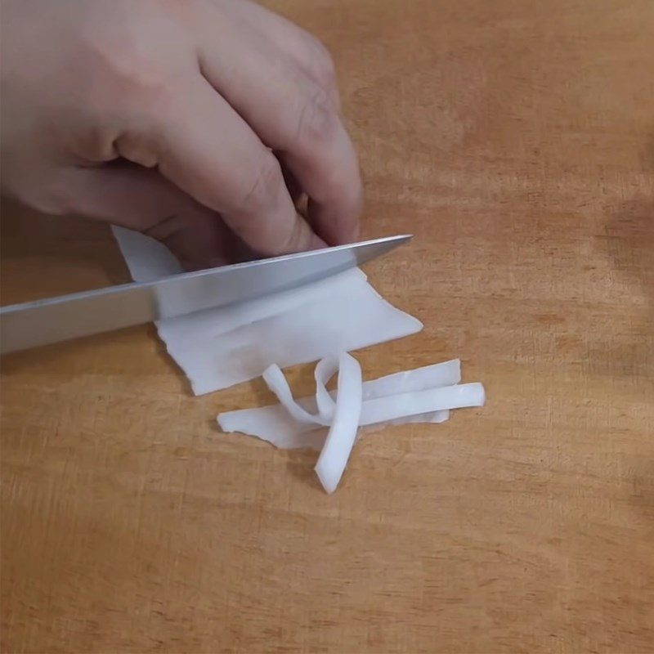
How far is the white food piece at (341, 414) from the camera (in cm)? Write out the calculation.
Edges: (354, 358), (327, 493)
True size ≈ 4.0 cm
Size in the image = √((354 − 327)² + (493 − 358)²) = 138 px
Focal length ≈ 1650 px
Depth = focal length × true size ÷ size in the image = 1650 × 4.0 ÷ 138 = 47.8 cm
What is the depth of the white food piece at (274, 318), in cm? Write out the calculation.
Edges: (130, 275), (422, 326)
True size ≈ 9.0 cm
Size in the image = √((422 − 130)² + (326 − 275)²) = 296 px
Depth = focal length × true size ÷ size in the image = 1650 × 9.0 ÷ 296 = 50.2 cm
